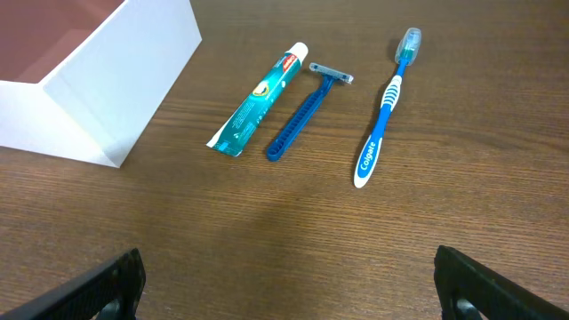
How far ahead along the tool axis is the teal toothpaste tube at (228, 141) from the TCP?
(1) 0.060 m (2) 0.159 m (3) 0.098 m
(2)

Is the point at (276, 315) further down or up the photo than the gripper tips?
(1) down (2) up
(1)

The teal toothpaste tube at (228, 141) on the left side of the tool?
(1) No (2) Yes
(2)

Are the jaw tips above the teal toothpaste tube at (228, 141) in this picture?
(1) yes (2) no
(2)

